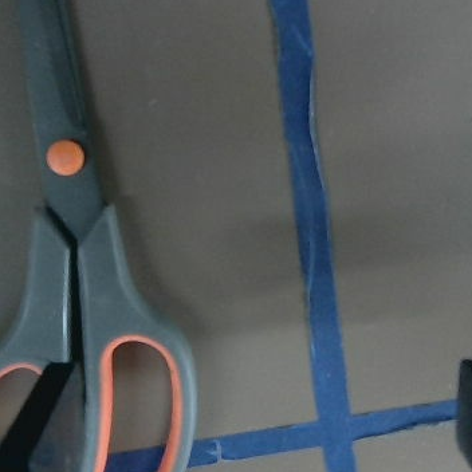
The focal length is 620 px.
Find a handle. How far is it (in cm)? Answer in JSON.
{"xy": [120, 318], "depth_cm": 18.6}
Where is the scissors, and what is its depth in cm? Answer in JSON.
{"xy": [83, 309], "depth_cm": 18.6}
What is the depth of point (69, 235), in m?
0.185
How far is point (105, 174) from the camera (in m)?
0.186
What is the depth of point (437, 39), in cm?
18.1
